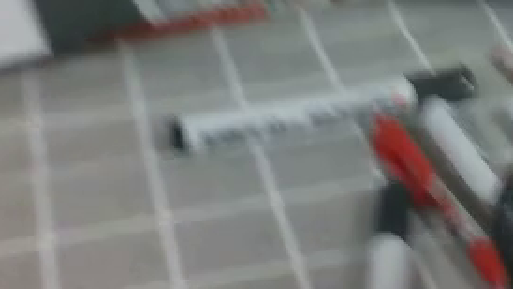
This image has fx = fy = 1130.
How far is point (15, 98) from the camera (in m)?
0.55
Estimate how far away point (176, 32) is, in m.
0.59
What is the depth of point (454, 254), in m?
0.46
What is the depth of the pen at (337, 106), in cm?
53.4
